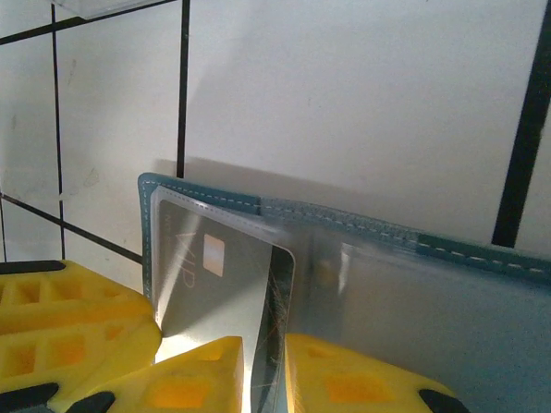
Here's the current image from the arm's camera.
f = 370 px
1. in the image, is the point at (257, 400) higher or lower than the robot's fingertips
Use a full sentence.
In the image, the point at (257, 400) appears lower than the robot's fingertips.
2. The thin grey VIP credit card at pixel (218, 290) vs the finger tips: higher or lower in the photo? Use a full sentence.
In the photo, the thin grey VIP credit card at pixel (218, 290) appears higher than the finger tips.
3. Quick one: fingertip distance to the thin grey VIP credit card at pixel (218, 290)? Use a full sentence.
From the end effector fingertips to the thin grey VIP credit card at pixel (218, 290) it is 28 mm.
